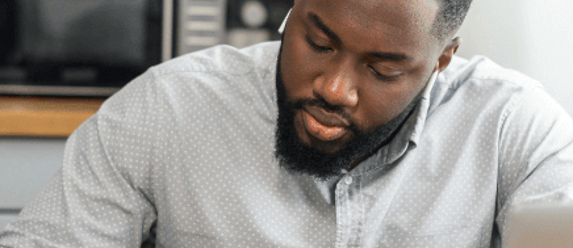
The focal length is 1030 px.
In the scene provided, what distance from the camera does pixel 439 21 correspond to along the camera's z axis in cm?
116

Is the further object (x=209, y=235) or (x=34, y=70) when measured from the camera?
(x=34, y=70)

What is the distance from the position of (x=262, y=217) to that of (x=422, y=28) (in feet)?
1.04

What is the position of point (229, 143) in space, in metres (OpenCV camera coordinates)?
(-0.07, 0.03, 1.32)

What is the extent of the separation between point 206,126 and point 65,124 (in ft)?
2.60

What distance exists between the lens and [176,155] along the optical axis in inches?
51.1

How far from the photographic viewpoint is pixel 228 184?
51.1 inches

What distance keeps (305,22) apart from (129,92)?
1.02ft

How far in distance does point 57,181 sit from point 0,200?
0.85 metres

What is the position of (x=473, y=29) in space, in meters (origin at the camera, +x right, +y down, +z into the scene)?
(0.37, -0.19, 2.08)

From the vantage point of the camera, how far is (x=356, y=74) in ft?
3.74

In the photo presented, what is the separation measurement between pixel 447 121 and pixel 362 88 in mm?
230

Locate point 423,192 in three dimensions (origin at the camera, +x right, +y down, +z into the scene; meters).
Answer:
(0.17, 0.09, 1.30)

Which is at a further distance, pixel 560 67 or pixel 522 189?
pixel 560 67

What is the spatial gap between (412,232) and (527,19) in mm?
936

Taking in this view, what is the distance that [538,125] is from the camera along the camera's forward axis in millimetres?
1313

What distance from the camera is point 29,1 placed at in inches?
88.5

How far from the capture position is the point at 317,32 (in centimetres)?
113

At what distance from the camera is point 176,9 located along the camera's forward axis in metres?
2.31

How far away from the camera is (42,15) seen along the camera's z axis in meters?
2.26

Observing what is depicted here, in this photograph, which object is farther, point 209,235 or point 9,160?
point 9,160
